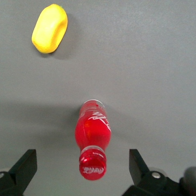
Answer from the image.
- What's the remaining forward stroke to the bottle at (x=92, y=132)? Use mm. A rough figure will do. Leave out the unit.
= 40
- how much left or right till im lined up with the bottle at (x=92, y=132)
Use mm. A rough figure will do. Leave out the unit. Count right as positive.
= +12
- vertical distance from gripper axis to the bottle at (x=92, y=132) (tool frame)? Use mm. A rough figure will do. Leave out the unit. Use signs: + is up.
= +6
